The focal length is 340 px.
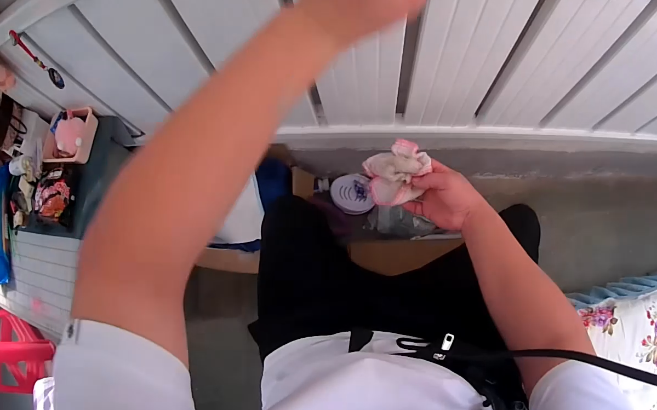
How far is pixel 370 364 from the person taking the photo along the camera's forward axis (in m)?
0.312

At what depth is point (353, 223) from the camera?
1162 mm

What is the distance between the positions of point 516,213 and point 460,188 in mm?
273

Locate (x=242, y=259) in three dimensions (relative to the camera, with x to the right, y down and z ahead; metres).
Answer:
(-0.251, 0.157, 0.942)

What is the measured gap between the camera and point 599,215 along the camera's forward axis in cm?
100.8

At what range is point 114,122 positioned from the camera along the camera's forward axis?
63.5 centimetres

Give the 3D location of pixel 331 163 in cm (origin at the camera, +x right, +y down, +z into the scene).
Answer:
(1.0, -13.3, 106.9)

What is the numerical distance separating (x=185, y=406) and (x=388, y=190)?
0.444m

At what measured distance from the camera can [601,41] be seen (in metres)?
0.318

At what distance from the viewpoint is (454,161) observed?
94.4 centimetres

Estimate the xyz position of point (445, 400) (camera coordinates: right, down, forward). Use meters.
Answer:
(0.100, 0.193, 0.270)

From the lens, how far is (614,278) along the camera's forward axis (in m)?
1.066

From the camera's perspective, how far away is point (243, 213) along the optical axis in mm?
926

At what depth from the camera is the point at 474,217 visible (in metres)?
0.456

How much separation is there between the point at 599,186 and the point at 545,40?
0.967 meters
